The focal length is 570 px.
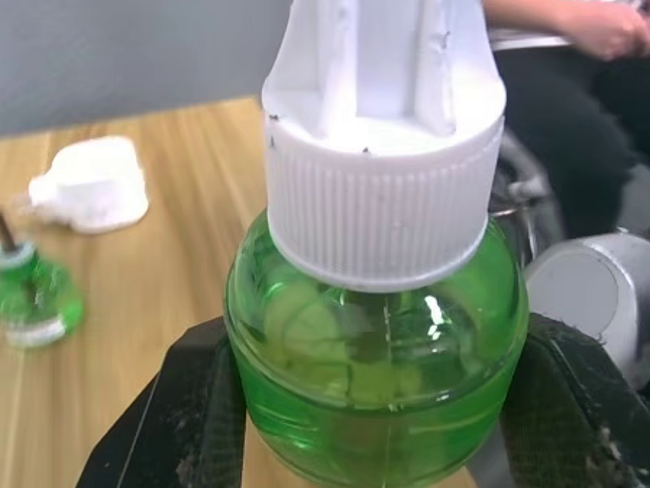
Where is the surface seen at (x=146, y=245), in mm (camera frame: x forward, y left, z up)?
(379, 119, -1)

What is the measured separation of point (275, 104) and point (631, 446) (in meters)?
0.052

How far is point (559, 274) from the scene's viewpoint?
33.8cm

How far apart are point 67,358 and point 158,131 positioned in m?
0.273

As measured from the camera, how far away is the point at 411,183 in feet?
0.186

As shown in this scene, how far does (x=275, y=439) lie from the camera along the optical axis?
78 millimetres

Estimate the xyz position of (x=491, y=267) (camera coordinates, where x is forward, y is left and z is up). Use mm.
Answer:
(70, -20, -3)

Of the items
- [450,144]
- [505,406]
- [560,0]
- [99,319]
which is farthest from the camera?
[560,0]

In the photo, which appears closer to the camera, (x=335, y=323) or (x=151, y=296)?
(x=335, y=323)

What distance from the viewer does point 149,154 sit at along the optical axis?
18.90 inches

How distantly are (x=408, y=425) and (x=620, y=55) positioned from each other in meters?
0.982

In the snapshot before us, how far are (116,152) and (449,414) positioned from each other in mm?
371

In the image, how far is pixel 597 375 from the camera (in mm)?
69

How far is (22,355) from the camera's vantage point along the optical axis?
300 millimetres

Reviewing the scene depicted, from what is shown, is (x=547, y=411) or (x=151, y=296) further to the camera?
(x=151, y=296)

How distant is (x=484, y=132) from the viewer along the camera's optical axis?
0.058m

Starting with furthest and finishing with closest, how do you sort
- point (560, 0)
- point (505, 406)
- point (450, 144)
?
point (560, 0), point (505, 406), point (450, 144)

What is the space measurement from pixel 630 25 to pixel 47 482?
92.9cm

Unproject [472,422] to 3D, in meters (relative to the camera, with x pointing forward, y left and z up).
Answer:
(0.073, -0.019, -0.023)

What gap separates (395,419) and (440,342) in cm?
1.1

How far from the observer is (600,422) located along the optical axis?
0.204 feet

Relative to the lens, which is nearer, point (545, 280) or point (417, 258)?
point (417, 258)

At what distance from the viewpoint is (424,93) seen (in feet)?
0.191
